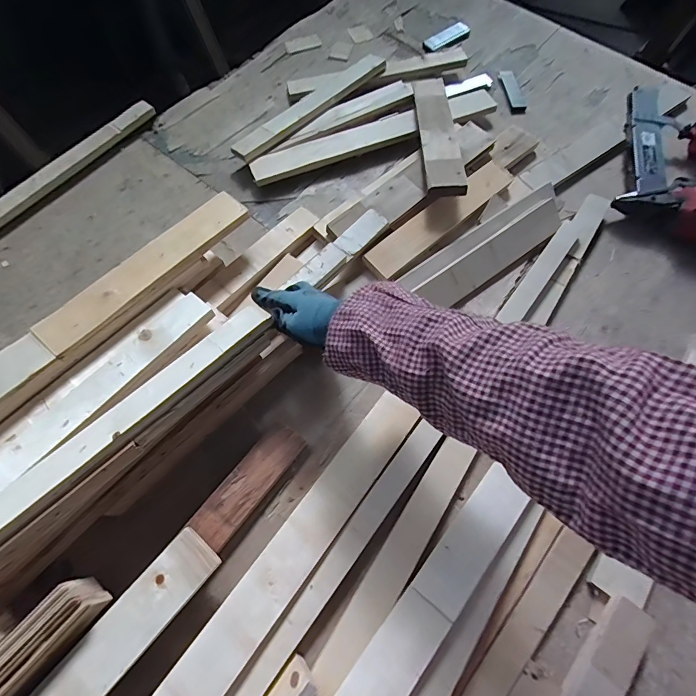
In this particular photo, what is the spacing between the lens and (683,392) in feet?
0.661

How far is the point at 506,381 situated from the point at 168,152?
0.706m

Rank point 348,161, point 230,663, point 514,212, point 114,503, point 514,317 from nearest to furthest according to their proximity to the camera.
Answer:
1. point 230,663
2. point 114,503
3. point 514,317
4. point 514,212
5. point 348,161

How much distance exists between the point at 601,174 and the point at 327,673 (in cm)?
80.1

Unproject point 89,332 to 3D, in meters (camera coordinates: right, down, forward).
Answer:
(-0.293, -0.017, 0.454)

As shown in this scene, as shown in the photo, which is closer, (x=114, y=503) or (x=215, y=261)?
(x=114, y=503)

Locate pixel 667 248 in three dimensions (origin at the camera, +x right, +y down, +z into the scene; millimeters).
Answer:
(497, -154, 622)

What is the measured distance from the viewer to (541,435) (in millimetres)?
235

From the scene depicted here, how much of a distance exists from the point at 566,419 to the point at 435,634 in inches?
10.50

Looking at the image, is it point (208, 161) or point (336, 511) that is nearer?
point (336, 511)

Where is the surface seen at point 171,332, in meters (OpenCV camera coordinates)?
(-0.201, -0.018, 0.456)

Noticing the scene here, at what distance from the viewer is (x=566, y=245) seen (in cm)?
59.6

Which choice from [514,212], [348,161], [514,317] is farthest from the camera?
[348,161]

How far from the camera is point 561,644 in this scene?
1.373ft

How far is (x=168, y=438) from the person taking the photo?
0.446 metres

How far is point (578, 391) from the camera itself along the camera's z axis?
22.7 cm

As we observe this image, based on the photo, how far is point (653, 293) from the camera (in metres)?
0.589

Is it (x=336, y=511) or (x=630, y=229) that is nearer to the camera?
(x=336, y=511)

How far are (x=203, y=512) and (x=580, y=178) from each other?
0.752 m

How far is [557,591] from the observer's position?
0.432 m

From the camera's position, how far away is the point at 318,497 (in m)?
0.450

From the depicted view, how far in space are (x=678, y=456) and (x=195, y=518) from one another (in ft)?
1.414

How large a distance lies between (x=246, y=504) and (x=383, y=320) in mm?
270
